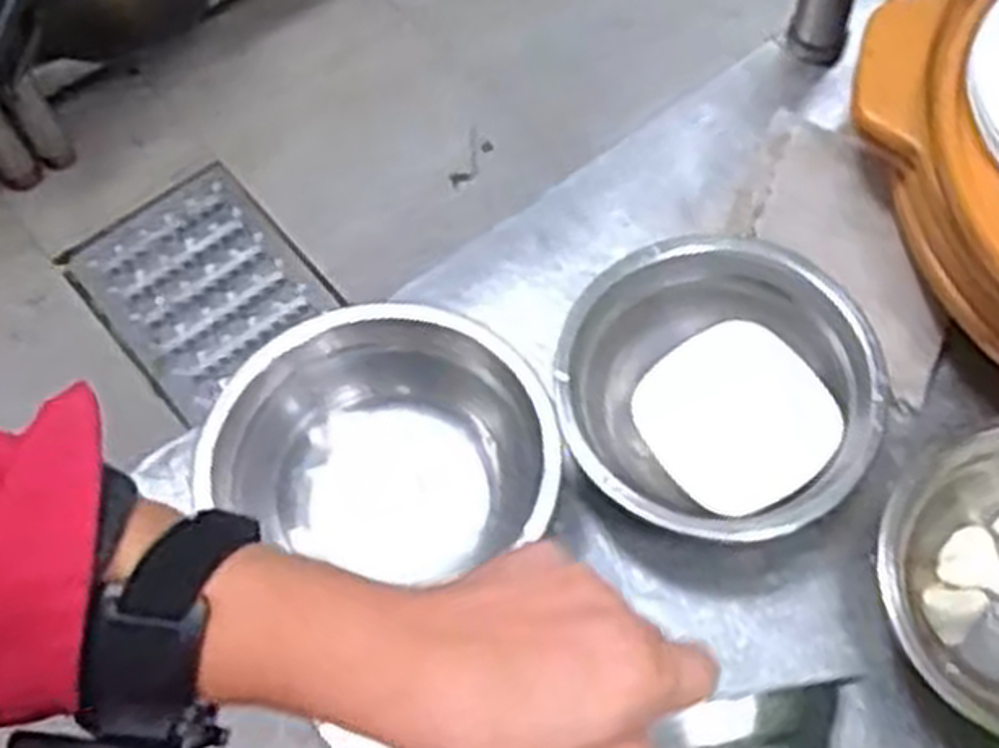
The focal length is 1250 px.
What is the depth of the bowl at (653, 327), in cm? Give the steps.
Opposite edges: (555, 389), (889, 389)
Physical size ≈ 18.2 cm
Size in pixels = 889 - 555 = 334 px
Distance = focal length × physical size / size in pixels = 1250 × 18.2 / 334 = 68.1 cm
